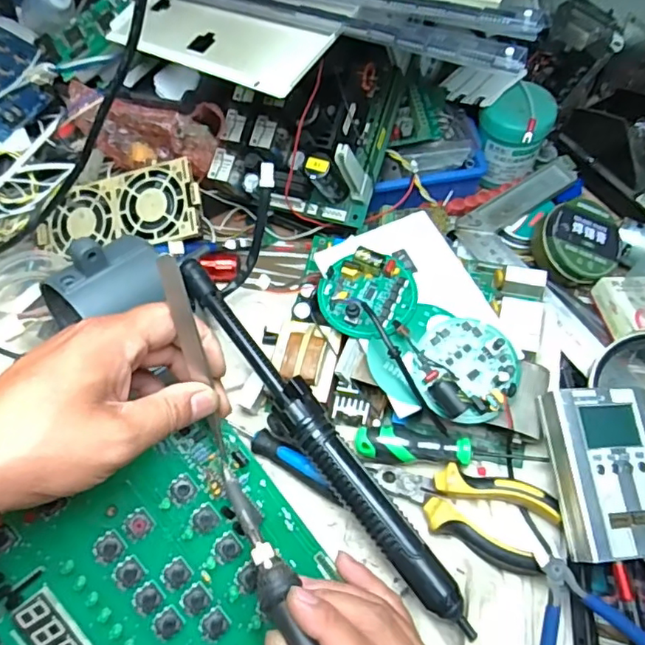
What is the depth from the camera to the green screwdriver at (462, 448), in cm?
38.4
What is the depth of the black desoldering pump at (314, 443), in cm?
38.0
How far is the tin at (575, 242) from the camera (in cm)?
46.5
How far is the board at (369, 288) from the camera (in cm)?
40.8
